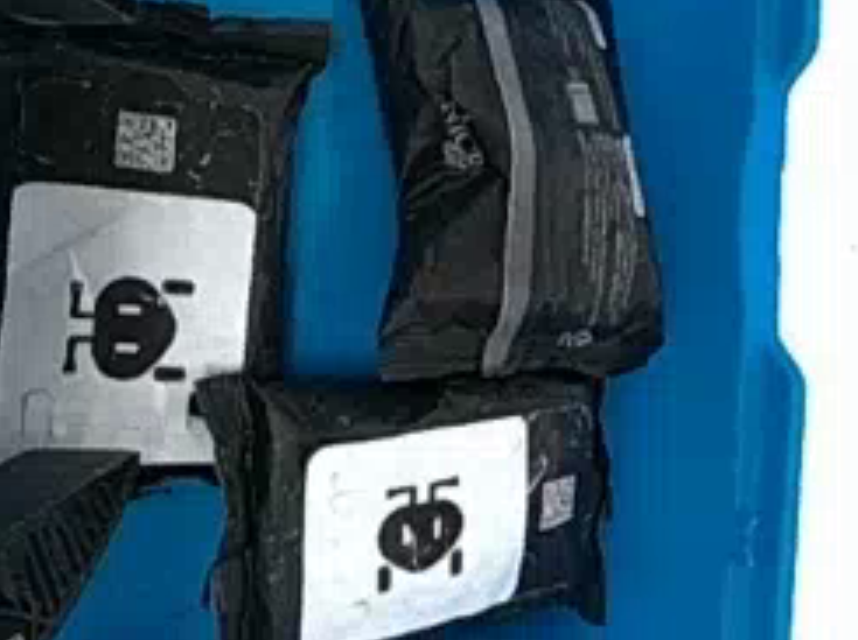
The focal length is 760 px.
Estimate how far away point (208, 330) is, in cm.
19.2
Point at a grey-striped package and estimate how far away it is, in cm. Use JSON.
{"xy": [572, 166], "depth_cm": 21.6}
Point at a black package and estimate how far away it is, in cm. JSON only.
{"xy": [274, 166], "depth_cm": 19.9}
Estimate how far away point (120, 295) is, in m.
0.184
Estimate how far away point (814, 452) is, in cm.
30.8
